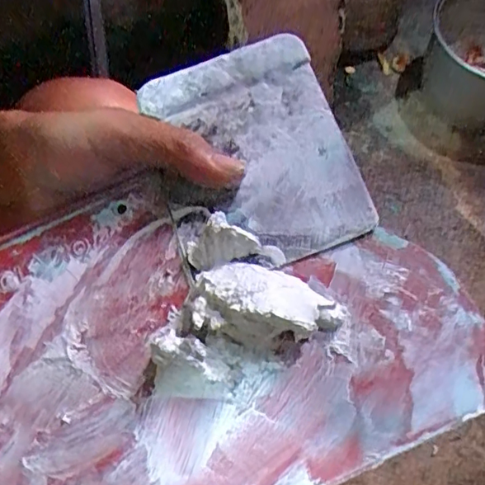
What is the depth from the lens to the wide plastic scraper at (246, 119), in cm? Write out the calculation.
Edge pixels: (216, 56), (293, 262)
Real size across the line of sight ≈ 9.3 cm
Size in pixels = sqrt((293 - 216)^2 + (262 - 56)^2) = 220 px
Focal length ≈ 520 px
Depth = focal length * real size / size in pixels = 520 * 9.3 / 220 = 22.0 cm
